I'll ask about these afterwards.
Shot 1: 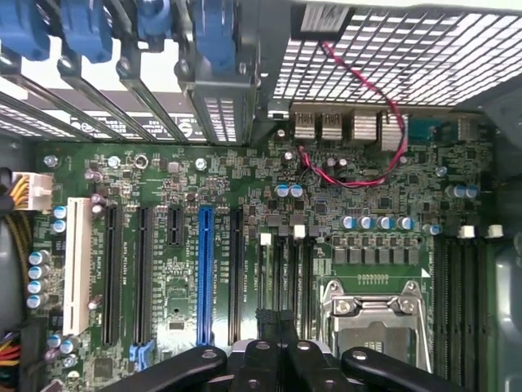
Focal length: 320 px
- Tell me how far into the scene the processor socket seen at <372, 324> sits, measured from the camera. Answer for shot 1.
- 22.0 cm
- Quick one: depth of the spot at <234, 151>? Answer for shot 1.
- 22.3 cm
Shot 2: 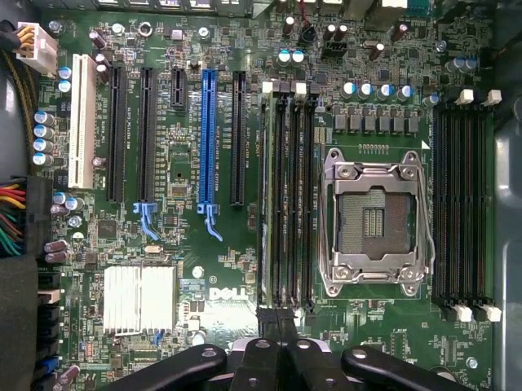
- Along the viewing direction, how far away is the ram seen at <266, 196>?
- 22.2 cm
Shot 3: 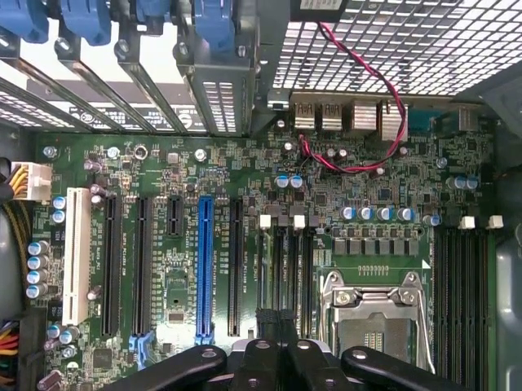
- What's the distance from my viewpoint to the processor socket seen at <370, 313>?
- 21.5 cm
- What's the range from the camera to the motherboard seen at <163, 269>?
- 21.6 cm
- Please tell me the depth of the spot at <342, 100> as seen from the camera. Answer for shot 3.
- 20.0 cm
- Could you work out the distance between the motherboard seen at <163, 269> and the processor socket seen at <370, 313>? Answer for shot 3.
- 14.3 cm
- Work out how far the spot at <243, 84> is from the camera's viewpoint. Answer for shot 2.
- 21.7 cm
